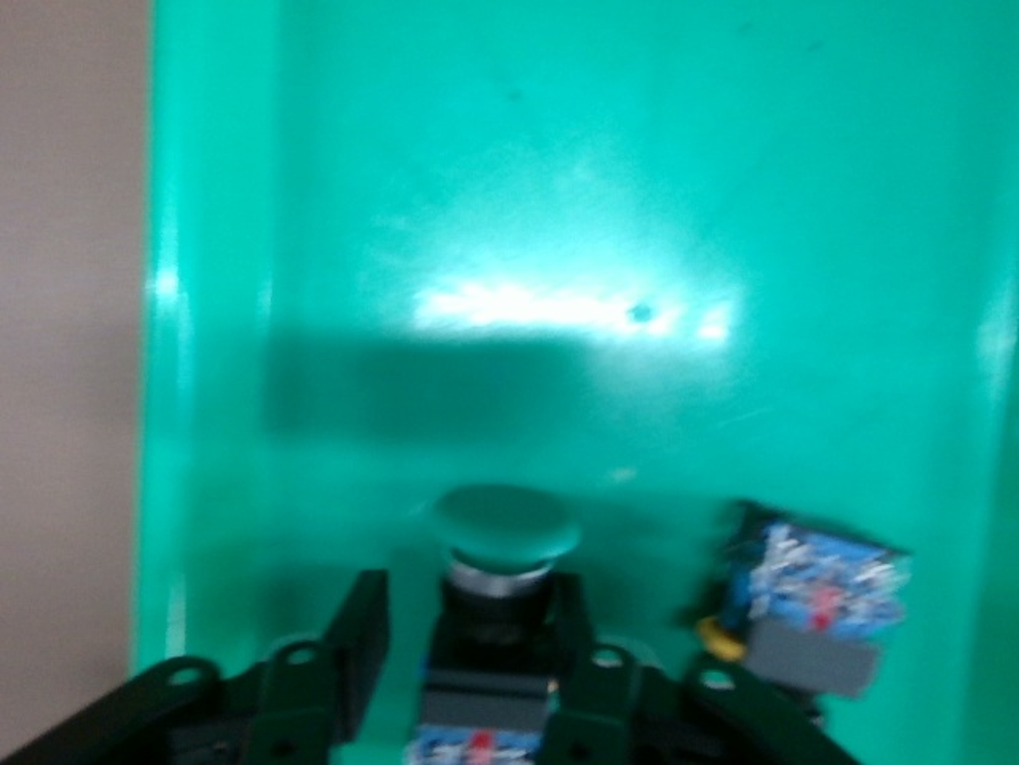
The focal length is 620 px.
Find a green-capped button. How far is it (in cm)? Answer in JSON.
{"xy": [503, 529], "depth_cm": 15.4}
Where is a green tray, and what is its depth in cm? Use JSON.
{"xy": [653, 262], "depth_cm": 17.5}
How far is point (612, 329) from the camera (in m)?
0.176
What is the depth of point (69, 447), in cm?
17.8
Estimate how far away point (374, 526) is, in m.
0.180
